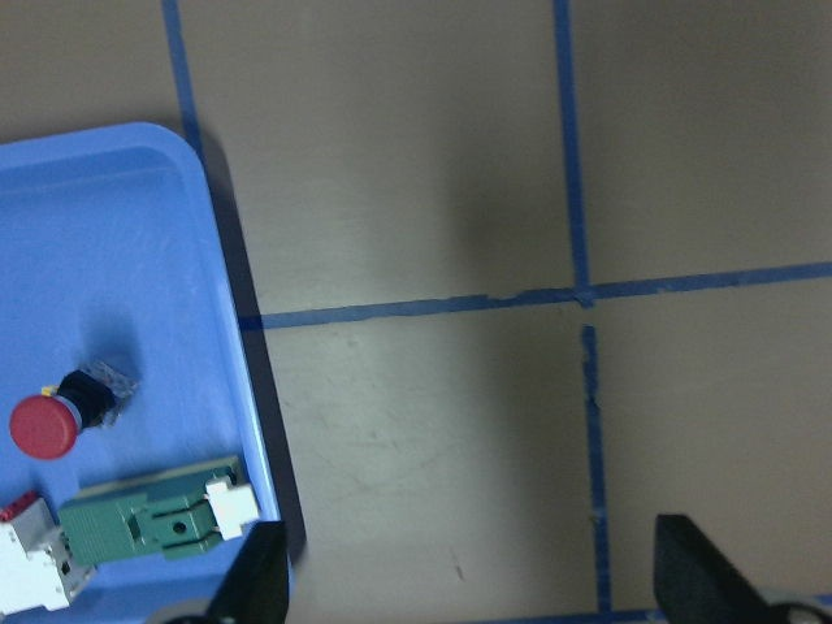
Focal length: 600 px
the blue tray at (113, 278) left/right of gripper: Left.
the red-headed emergency-stop button left/right of gripper: Left.
the blue tray range from camera: 40.3 cm.
fingertip plane to the red-headed emergency-stop button: 18.2 cm.
